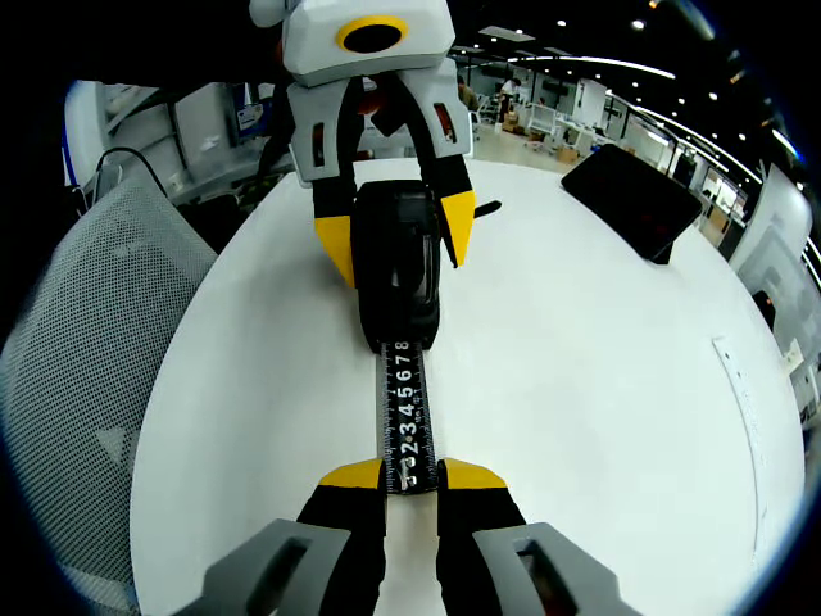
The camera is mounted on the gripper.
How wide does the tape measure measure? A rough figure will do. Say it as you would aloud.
twenty-two millimetres

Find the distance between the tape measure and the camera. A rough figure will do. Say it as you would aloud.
one hundred thirty-three millimetres

